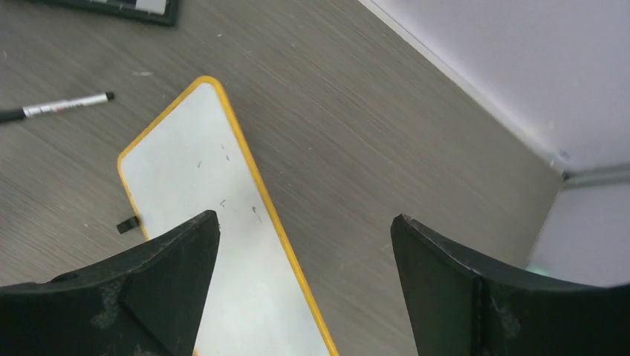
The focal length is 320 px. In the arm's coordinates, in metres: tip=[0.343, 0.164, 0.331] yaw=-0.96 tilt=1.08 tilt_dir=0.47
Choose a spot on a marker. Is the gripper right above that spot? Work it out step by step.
Marker: pixel (56, 107)
Where the gripper would land: (264, 232)
Error right in the image ~ -0.251 m
Error up in the image ~ 0.162 m
Image right, in the arm's axes = (cos(yaw), sin(yaw)) = (cos(-0.96), sin(-0.96)) = (0.574, -0.819)
Image up, in the arm's axes = (-sin(yaw), cos(yaw)) = (0.819, 0.574)
Move = error right * image right + error up * image up = -0.251 * (0.574, -0.819) + 0.162 * (0.819, 0.574) = (-0.011, 0.299) m
New position = tip + move = (0.343, 0.164) + (-0.011, 0.299) = (0.332, 0.463) m
Length of the move = sqrt((-0.011)**2 + 0.299**2) = 0.299 m
Lined up (within 0.02 m)? 0.299 >= 0.02, so no
